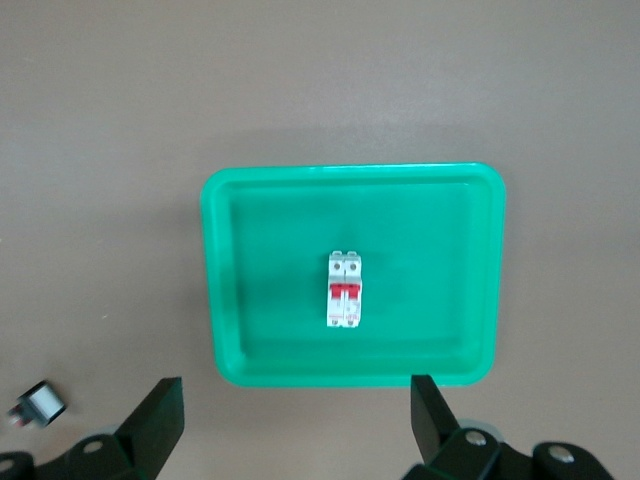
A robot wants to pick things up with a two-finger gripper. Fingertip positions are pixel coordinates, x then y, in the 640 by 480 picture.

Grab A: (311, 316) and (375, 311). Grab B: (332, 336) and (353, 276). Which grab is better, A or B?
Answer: A

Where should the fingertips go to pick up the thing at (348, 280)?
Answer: [[319, 291], [369, 292]]

